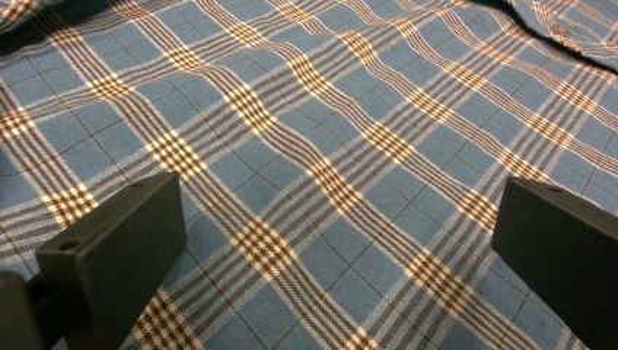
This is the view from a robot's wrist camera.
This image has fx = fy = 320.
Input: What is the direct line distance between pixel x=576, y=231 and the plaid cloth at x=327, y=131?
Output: 8.4 centimeters.
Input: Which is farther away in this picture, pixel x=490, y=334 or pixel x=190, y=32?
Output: Pixel x=190, y=32.
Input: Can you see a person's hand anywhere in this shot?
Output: No, there's no hand in view.
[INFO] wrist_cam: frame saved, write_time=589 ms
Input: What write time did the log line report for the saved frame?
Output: The log line reported a write time of 589 ms.
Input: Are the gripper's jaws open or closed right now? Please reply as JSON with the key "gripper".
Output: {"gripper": "open"}
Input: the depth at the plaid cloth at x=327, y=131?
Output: 12.8 centimeters.
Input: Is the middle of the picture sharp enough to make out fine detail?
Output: Yes, the middle is clear enough to make out thin lines and the weave.
